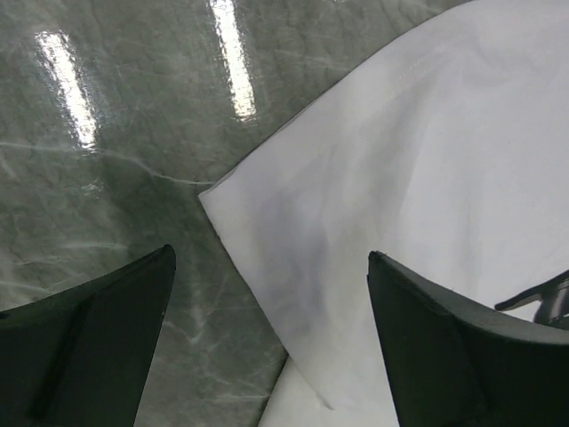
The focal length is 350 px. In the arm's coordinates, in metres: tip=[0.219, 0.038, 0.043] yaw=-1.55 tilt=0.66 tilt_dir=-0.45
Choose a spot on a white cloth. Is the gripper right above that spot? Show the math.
White cloth: pixel (428, 177)
Where the gripper would land: (253, 234)
Error right in the picture ≈ 0.104 m
Error up in the picture ≈ 0.023 m
Picture right, in the arm's axes = (cos(yaw), sin(yaw)) = (cos(-1.55), sin(-1.55)) = (0.021, -1.000)
Picture up, in the arm's axes = (-sin(yaw), cos(yaw)) = (1.000, 0.021)
Move = error right × picture right + error up × picture up = 0.104 × (0.021, -1.000) + 0.023 × (1.000, 0.021) = (0.025, -0.104) m
Target = tip + move = (0.219, 0.038) + (0.025, -0.104) = (0.244, -0.066) m
Length of the move = √(0.025² + (-0.104)²) = 0.107 m
Lined up (within 0.02 m)? 0.107 ≥ 0.02, so no
